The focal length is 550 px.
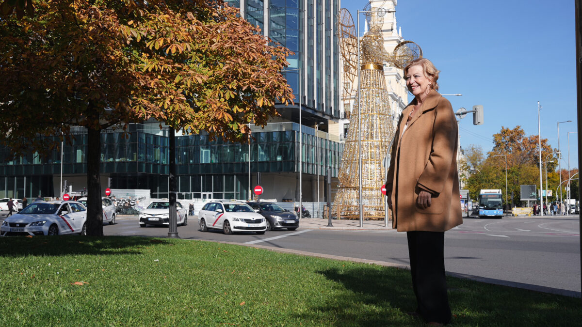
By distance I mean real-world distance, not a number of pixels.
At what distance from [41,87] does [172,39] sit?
2.71 meters

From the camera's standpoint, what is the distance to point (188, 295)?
5.72 m

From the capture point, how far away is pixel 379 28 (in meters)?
38.0

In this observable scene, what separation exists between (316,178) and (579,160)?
61.4 m

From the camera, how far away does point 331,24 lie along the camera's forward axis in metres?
67.3

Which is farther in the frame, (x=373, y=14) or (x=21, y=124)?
(x=373, y=14)

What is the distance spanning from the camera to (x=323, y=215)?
47.5 metres

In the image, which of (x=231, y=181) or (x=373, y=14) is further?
(x=231, y=181)

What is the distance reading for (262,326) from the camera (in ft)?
14.8

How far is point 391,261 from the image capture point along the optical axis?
12.2 meters

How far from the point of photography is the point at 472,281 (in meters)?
7.70

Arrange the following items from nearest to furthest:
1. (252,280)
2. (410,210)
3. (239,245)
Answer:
(410,210) → (252,280) → (239,245)

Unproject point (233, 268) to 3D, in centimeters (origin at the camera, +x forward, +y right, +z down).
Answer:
(845, -88, 162)

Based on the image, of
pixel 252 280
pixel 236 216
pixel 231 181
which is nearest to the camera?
pixel 252 280

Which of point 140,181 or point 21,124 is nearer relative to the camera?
point 21,124

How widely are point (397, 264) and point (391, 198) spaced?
5.20m

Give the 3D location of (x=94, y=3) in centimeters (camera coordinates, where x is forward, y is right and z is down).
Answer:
(1241, -444, -363)

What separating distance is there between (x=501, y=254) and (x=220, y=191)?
47338 mm

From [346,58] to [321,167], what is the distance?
25175 millimetres

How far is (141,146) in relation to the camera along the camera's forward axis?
59719 millimetres

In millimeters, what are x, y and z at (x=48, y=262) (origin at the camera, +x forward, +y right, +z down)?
(8555, -3773, 1541)

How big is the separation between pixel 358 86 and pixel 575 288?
26.0 m

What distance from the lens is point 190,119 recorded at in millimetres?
11672
